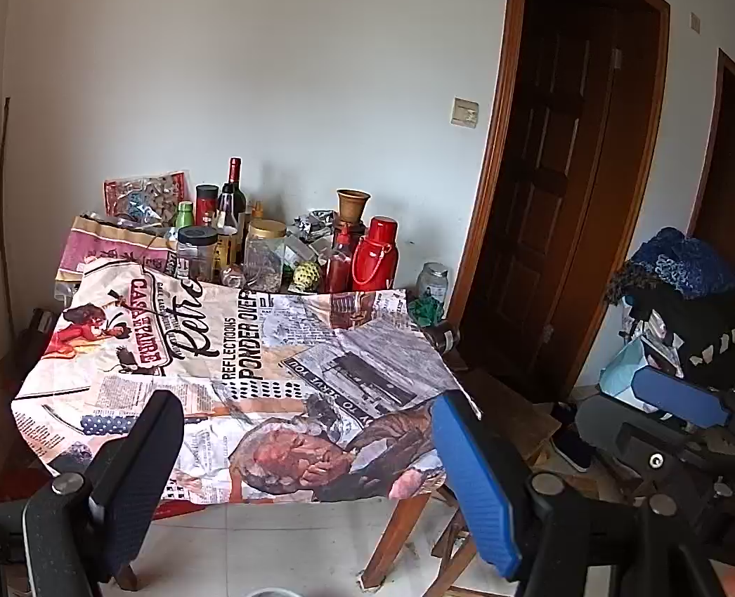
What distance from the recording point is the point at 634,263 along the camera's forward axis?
5.429ft

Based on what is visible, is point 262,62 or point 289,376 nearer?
point 289,376

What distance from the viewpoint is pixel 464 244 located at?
4.791ft

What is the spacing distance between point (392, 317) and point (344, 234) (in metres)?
0.23

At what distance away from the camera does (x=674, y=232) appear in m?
1.65

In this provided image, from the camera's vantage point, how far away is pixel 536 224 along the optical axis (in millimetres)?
2114

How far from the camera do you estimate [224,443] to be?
0.59 metres

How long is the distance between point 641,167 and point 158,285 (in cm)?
183.8

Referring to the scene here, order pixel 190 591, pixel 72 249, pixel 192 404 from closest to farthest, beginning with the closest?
pixel 192 404 → pixel 72 249 → pixel 190 591

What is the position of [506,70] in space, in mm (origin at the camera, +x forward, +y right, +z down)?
(1188, 463, -710)

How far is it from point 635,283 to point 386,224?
125.6 centimetres

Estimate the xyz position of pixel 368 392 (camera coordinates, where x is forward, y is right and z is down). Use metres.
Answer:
(0.718, 0.004, 0.159)

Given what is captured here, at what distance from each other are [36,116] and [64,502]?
1.32 metres

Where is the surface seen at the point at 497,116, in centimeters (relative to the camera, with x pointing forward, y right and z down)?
(125.6, 43.2, -57.4)

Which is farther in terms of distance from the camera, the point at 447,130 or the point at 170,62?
the point at 447,130

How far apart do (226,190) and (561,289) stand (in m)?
1.68

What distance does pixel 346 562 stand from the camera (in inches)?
43.51

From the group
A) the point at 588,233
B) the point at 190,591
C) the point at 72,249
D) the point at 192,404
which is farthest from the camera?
the point at 588,233

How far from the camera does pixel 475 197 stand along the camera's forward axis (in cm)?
138.6

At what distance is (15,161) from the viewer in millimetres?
913

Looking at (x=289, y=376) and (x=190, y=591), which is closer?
(x=289, y=376)

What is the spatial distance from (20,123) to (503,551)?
1.41 m

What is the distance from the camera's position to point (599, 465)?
1.57 meters
